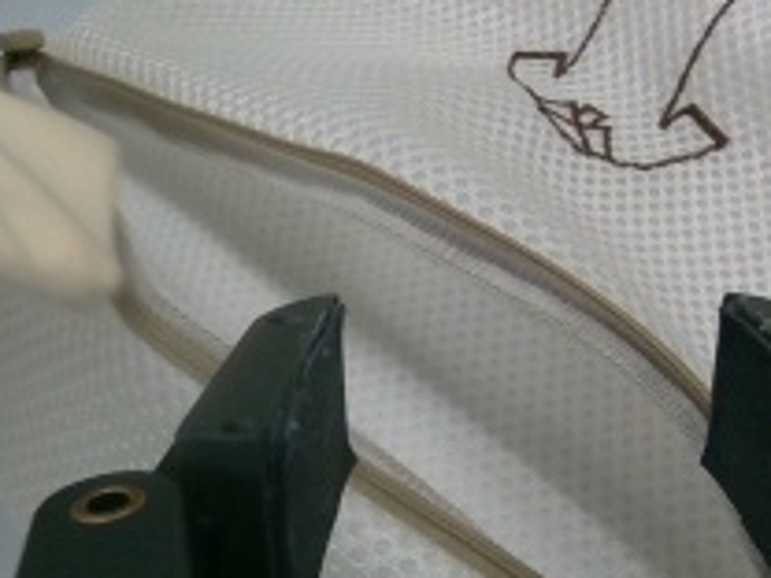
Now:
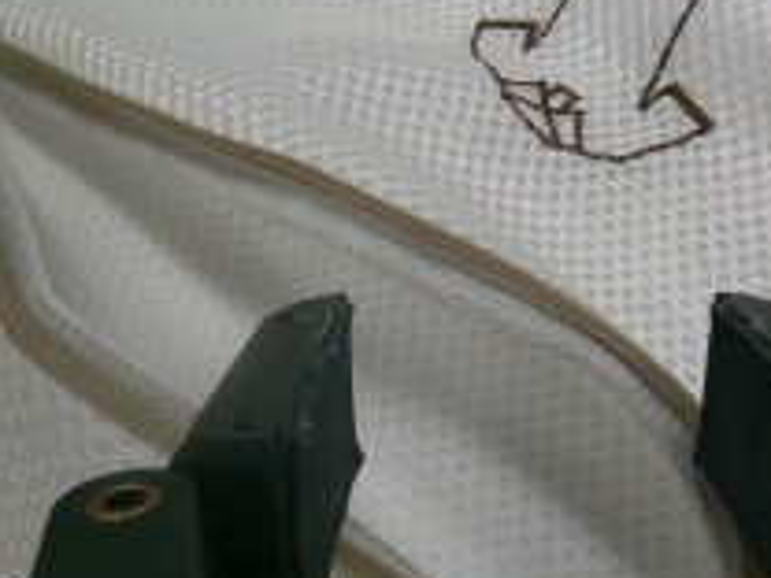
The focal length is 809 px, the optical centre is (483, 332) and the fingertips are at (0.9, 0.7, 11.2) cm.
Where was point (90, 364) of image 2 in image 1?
[188, 339]
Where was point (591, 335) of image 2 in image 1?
[613, 327]
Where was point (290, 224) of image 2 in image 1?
[354, 216]
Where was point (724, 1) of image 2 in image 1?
[735, 31]
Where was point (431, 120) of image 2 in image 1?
[477, 130]
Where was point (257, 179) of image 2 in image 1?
[325, 178]
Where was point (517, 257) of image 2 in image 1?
[548, 250]
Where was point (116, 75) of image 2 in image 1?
[198, 96]
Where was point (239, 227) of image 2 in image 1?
[307, 222]
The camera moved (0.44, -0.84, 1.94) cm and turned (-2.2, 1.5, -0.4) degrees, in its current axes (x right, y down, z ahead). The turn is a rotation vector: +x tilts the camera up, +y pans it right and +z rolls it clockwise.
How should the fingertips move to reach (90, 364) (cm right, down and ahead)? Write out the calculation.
Match in image 1: (188, 339)
Lens distortion: small
Without the rotation = (188, 339) rotated by (2.2, -1.5, 0.4) degrees = (164, 306)
Shift in x = 164 − 90 = 74 px
Pixels from centre = 164 − 483 = -319 px
Depth = (focal length × move right − pixels from centre × move ahead) / shift = (809 × 0.44 − (-319) × 1.94) / 74 = (355.96 − (-618.86)) / 74 = 974.82 / 74 = 13.2 cm
Right of the camera = (x − centre x) × depth / focal length = (90 − 483) × 13.2 / 809 = -6.4 cm
Down from the camera = (y − centre y) × depth / focal length = (364 − 332) × 13.2 / 809 = 0.5 cm
From the fingertips = (right, down, depth) − fingertips = (-6.4, 0.5, 13.2) − (0.9, 0.7, 11.2) = (-7.3, -0.2, 2.0) cm
Between the fingers? no
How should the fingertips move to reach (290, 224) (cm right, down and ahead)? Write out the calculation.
Match in image 1: (354, 216)
Lens distortion: small
Without the rotation = (354, 216) rotated by (2.2, -1.5, 0.4) degrees = (332, 183)
Shift in x = 332 − 290 = 42 px
Pixels from centre = 332 − 483 = -151 px
Depth = (focal length × move right − pixels from centre × move ahead) / shift = (809 × 0.44 − (-151) × 1.94) / 42 = (355.96 − (-292.94)) / 42 = 648.9 / 42 = 15.4 cm
Right of the camera = (x − centre x) × depth / focal length = (290 − 483) × 15.4 / 809 = -3.7 cm
Down from the camera = (y − centre y) × depth / focal length = (224 − 332) × 15.4 / 809 = -2.1 cm
From the fingertips = (right, down, depth) − fingertips = (-3.7, -2.1, 15.4) − (0.9, 0.7, 11.2) = (-4.6, -2.8, 4.2) cm
Between the fingers? no
